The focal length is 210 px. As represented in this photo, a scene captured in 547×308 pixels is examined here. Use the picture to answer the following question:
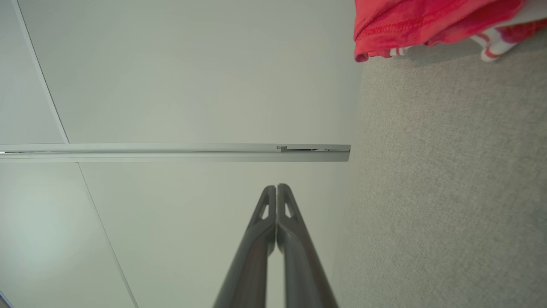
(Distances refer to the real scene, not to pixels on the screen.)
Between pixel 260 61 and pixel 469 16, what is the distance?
60.4cm

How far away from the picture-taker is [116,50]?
0.627 meters

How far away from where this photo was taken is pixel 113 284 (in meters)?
1.018

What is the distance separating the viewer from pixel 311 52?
624mm

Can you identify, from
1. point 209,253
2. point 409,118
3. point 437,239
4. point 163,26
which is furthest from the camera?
point 209,253

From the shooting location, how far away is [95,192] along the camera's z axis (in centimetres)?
82.2

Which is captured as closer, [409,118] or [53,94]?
[409,118]

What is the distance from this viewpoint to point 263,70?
0.647m

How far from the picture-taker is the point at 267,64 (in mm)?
640

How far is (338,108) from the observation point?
686 millimetres

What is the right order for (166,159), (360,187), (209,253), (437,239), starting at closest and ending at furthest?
(437,239)
(360,187)
(166,159)
(209,253)

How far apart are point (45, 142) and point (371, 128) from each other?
1.065m

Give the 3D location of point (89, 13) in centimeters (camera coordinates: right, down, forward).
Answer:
(-52.6, -45.5, 58.6)

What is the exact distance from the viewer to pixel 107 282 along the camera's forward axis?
3.337 ft

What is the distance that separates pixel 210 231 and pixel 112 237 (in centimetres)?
43.4

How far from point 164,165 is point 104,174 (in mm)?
241

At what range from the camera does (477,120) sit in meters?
0.139

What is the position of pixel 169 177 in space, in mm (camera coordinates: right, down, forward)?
(-384, 29, 794)

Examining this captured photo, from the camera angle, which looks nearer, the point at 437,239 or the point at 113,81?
the point at 437,239

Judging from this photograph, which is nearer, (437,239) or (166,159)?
(437,239)

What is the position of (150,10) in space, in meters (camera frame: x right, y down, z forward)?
(-0.343, -0.451, 0.586)

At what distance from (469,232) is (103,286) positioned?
4.697ft

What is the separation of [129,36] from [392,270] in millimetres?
843
